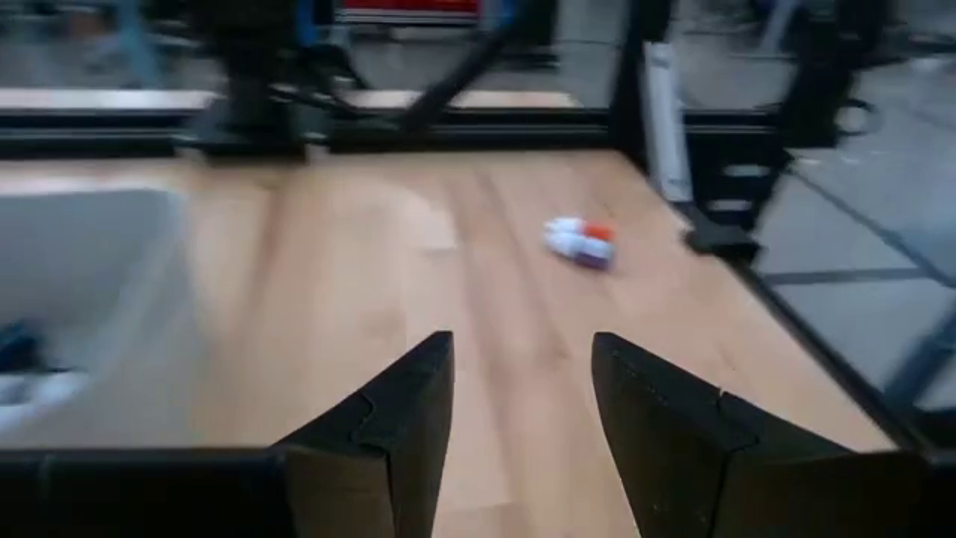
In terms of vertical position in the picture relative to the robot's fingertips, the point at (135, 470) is further down.
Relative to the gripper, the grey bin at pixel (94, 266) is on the left.
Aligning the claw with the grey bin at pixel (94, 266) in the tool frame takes 0.210 m left and 0.026 m down.
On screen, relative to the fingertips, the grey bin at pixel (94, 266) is higher.
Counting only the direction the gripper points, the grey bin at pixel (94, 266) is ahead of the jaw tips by 0.136 m.
